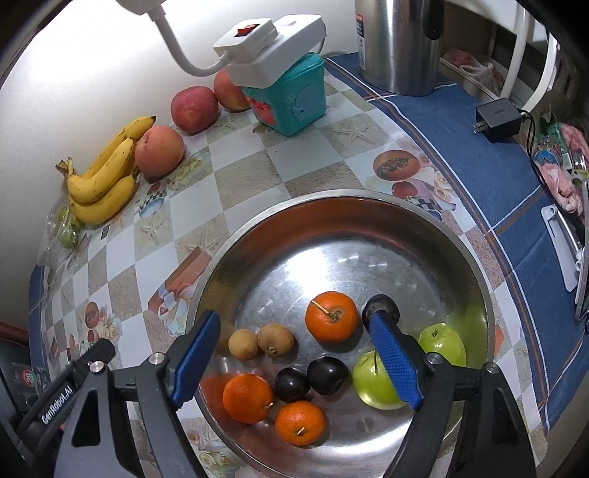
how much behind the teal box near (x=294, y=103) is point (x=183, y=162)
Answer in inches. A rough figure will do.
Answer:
Approx. 3 inches.
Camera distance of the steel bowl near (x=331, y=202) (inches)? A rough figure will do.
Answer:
Approx. 7 inches.
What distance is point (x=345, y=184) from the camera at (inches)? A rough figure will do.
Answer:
Approx. 8 inches.
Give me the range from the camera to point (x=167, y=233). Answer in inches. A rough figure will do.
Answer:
Approx. 9 inches.
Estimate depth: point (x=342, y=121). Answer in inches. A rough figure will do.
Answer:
Approx. 9 inches.
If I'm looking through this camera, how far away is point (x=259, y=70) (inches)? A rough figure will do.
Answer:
Approx. 5 inches.
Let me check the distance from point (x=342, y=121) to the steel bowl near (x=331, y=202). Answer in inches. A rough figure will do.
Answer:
Approx. 5 inches.
